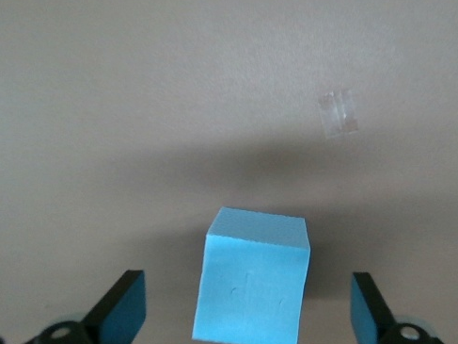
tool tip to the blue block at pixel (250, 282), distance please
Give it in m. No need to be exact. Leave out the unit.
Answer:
0.05
